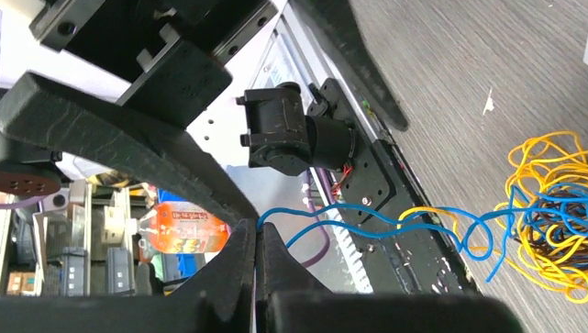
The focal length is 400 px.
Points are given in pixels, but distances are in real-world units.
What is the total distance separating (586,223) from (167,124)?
0.251 metres

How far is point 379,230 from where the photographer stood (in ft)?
1.481

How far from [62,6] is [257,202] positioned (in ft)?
2.008

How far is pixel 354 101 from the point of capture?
0.514 m

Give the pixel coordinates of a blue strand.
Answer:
(360, 208)

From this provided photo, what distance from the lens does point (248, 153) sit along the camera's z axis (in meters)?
0.417

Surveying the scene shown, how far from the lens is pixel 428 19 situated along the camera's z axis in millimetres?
422

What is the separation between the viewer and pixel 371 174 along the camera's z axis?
46.2cm

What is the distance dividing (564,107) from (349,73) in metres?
0.225

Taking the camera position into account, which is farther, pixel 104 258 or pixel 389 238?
pixel 104 258

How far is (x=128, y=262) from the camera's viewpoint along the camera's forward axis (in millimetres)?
3427

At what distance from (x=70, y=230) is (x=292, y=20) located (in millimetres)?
3627

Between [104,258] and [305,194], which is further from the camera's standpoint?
[104,258]

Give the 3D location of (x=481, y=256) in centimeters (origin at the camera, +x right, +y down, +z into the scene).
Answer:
(16.0, 7.7, 35.0)

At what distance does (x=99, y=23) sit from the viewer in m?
0.145

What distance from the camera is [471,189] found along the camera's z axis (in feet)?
1.196

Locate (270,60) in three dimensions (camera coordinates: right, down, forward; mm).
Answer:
(-44, -192, 721)
